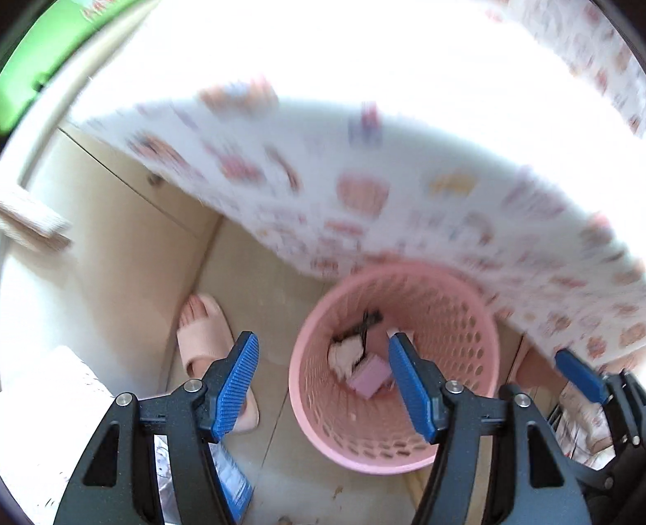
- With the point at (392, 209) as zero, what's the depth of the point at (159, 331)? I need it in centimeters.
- The point at (159, 331) is farther by 26.2 cm.
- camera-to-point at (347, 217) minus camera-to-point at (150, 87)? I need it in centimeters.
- Depth difference is 7.6 cm.
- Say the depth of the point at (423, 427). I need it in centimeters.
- The camera is 6.5 cm from the point at (423, 427).
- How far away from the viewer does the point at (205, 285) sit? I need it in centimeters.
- 47.0 cm or so.
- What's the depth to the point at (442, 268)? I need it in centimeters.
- The camera is 23.8 cm from the point at (442, 268).
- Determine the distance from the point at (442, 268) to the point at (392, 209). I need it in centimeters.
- Somewhere around 16.1 cm.
